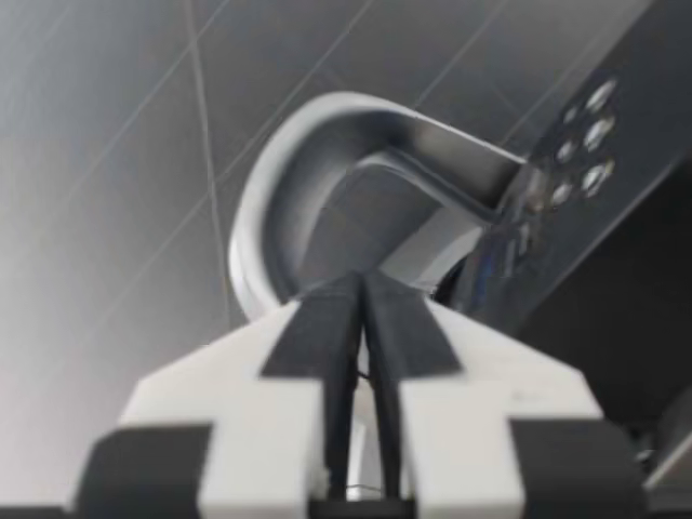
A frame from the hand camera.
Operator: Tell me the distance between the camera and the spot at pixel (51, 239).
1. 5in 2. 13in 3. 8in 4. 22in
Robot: 2
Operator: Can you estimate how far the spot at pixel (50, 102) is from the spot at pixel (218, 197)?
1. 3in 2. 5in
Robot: 1
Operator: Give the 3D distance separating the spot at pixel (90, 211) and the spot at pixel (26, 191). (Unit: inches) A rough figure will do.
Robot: 1in.
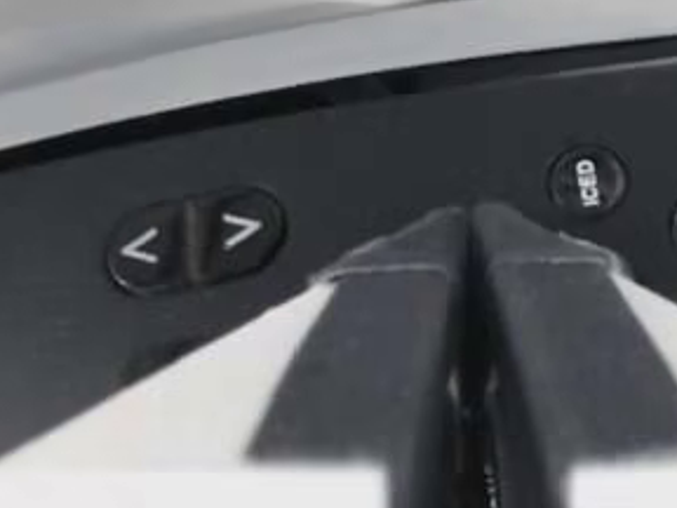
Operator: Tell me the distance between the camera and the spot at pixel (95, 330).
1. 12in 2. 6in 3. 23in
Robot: 2
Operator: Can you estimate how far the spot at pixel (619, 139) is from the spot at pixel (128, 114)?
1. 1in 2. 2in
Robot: 2
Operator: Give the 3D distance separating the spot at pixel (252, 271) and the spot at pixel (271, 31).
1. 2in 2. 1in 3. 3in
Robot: 2
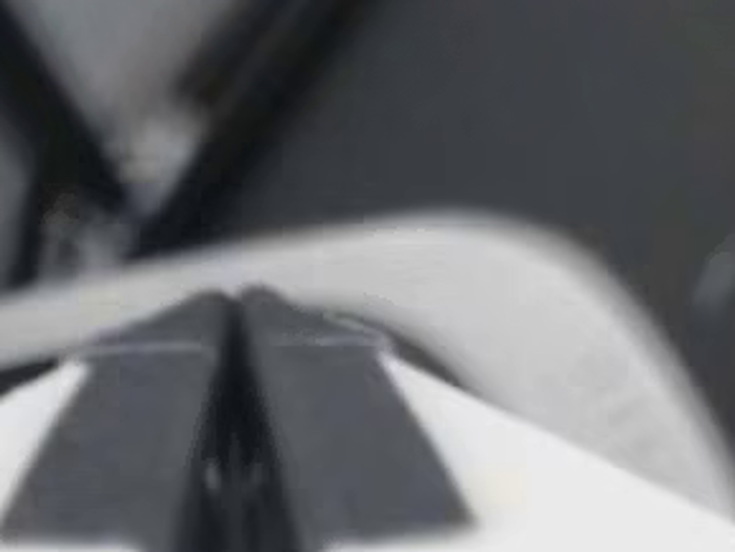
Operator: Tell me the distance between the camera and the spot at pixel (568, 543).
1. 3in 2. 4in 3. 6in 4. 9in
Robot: 1
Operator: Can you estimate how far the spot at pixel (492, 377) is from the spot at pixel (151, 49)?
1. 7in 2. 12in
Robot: 2
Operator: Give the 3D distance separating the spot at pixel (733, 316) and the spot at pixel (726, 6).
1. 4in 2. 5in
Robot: 1
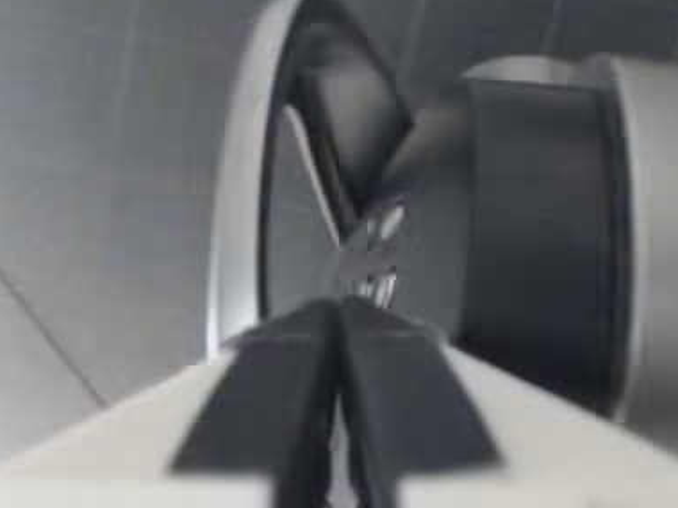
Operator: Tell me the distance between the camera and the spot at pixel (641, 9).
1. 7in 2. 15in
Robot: 2
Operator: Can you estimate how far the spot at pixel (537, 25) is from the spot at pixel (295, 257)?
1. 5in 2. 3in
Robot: 1
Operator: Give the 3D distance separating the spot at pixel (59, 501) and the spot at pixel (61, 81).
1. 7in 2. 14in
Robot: 2
